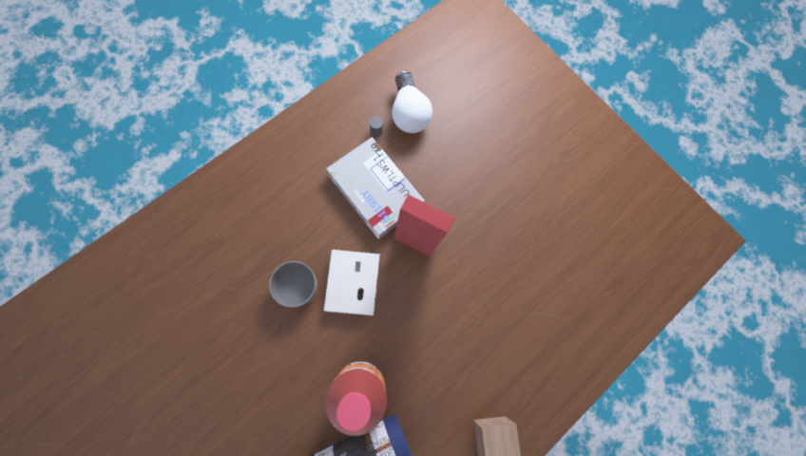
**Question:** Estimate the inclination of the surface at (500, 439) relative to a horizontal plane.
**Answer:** 0 degrees

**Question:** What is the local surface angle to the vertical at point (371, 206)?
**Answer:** 90 degrees

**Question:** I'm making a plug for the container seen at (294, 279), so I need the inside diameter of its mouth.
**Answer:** 5.5 cm

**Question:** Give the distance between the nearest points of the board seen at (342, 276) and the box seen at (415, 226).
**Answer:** 3.2 cm

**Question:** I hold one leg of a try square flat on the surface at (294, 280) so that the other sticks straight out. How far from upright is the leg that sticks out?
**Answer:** 0 degrees

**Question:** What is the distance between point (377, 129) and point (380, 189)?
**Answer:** 9.0 cm

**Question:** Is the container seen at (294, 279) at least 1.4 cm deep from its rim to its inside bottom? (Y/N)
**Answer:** Y

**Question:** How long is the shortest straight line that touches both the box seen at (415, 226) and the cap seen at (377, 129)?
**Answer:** 13.9 cm

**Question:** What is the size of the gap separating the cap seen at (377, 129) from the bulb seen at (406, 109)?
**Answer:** 1.6 cm

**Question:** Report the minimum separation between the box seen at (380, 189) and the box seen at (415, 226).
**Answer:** 0.4 cm

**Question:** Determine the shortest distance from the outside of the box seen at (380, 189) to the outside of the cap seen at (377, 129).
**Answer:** 1.2 cm

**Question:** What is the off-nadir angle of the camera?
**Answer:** 14 degrees

